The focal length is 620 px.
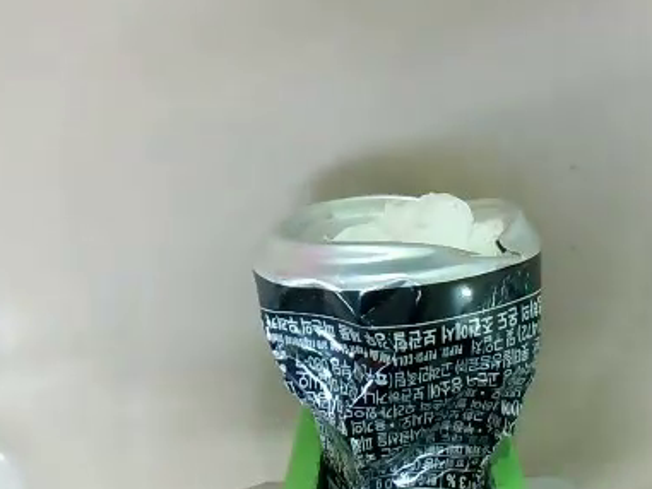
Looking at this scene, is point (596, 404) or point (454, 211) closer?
point (454, 211)

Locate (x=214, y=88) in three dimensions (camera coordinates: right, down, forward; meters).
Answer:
(-0.029, -0.040, 0.155)

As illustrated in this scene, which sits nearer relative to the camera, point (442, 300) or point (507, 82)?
point (442, 300)

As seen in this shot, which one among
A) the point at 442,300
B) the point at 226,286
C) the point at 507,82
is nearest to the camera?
the point at 442,300

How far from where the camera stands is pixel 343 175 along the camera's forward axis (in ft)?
0.51

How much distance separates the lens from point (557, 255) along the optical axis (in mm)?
151

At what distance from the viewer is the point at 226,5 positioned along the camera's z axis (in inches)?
5.87

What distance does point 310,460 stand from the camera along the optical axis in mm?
120

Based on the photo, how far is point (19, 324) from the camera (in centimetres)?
18.6

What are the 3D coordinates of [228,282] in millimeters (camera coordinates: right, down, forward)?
(-27, 10, 168)

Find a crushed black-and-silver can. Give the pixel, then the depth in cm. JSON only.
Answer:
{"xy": [397, 409], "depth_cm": 11.0}

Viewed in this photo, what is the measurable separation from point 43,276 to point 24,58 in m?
0.07

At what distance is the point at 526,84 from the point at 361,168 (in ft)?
0.15

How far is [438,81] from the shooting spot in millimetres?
145

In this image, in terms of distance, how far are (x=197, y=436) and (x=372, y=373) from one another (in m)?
0.10

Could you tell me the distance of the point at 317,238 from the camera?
0.12 m

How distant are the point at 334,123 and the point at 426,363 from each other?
7.0cm

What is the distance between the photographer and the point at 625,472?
162 millimetres
